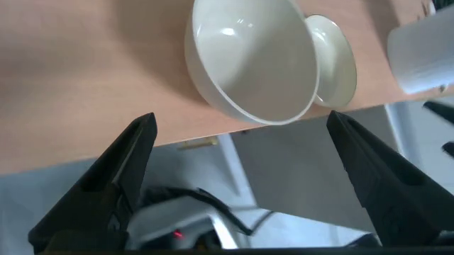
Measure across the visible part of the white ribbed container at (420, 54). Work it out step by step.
Actual size ≈ 14.8 cm
Edge pixels: (420, 20), (420, 91)
Apparent size = 91 − 20 = 71 px
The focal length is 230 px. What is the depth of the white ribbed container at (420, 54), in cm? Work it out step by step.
Depth = focal length × actual size ÷ apparent size = 230 × 14.8 ÷ 71 = 47.9 cm
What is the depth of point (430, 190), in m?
0.075
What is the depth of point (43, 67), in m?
0.162
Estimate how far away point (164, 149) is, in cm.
97.8
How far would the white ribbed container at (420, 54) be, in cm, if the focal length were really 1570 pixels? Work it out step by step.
Depth = focal length × actual size ÷ apparent size = 1570 × 14.8 ÷ 71 = 327.3 cm
